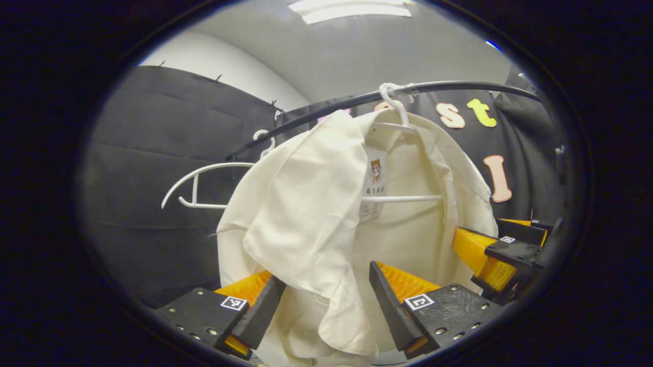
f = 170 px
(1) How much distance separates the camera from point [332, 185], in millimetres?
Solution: 122
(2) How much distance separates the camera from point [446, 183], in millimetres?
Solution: 179
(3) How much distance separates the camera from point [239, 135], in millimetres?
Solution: 947
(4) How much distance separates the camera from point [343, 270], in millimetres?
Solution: 106
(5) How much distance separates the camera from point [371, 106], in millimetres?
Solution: 1020
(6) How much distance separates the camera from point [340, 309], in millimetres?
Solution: 87
